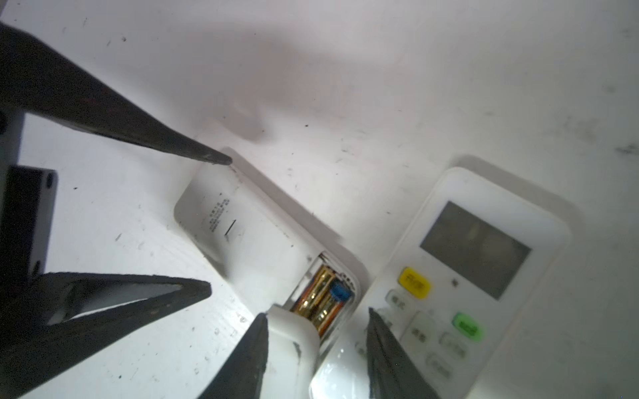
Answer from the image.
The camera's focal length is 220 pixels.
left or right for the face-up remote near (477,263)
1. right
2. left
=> 1
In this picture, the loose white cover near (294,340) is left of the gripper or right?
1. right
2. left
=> 2
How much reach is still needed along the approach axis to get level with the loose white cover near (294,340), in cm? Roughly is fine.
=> 1 centimeter.
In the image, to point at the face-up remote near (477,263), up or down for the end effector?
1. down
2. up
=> 2
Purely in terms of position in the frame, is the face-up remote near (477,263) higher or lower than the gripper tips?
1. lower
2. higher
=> 2
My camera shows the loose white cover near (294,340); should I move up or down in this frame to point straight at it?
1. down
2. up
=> 1
